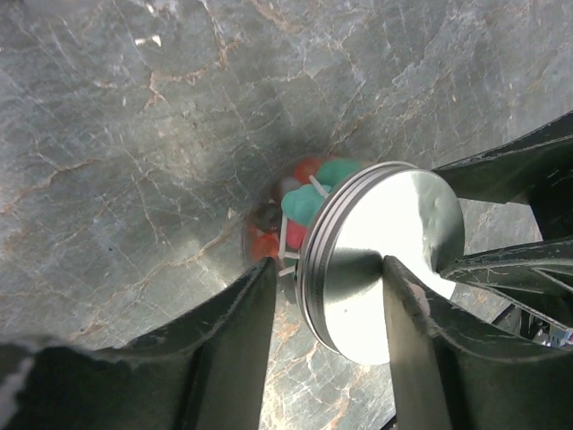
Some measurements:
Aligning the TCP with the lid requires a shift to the right.
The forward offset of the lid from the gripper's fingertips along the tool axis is 0.6 cm.
